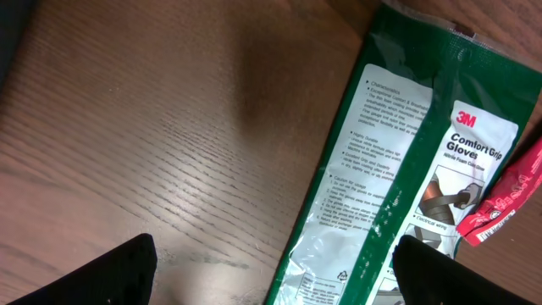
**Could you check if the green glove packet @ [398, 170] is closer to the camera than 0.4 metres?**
yes

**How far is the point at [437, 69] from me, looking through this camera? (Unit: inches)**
7.3 inches from the camera.

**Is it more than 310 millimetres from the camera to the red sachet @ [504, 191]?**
no

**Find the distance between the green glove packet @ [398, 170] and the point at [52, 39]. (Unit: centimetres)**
About 24.9 centimetres.

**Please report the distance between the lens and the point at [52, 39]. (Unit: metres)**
0.177 metres or so.

